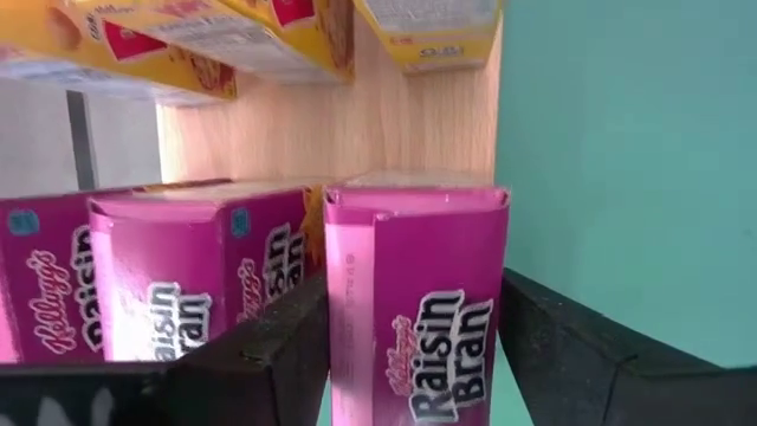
Compared to the pink Raisin Bran box seen at (416, 238), does the yellow box seen at (64, 47) lie to the left or the right in this wrist-camera image? Answer in JSON.
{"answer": "left"}
Is the yellow box seen at (64, 47) at a larger or smaller distance from the camera than the pink Raisin Bran box seen at (416, 238)? Say farther or closer. Answer in JSON.
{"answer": "farther"}
Picture-wise, does getting the pink Raisin Bran box seen at (416, 238) to the yellow box seen at (64, 47) require moving it down or up? Answer in JSON.
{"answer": "up"}
